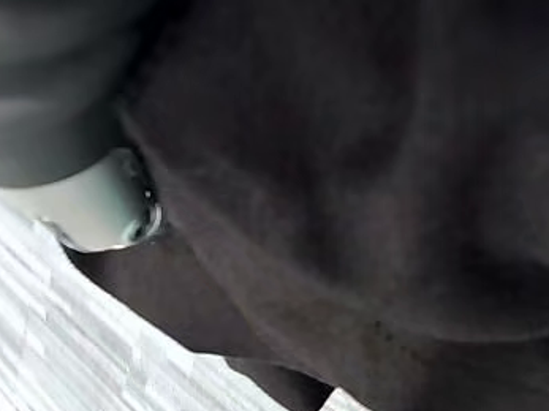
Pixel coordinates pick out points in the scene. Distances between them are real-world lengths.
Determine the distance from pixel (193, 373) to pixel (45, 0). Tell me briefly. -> The distance is about 98.9 centimeters.
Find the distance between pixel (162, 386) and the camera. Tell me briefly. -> It's 102.7 centimeters away.
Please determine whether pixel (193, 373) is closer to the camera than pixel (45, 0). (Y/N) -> N
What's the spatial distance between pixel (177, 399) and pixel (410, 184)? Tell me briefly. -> 103.2 centimeters or so.
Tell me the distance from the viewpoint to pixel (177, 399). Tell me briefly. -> Somewhere near 100.1 centimeters.
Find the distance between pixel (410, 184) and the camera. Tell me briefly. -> About 7.3 centimeters.
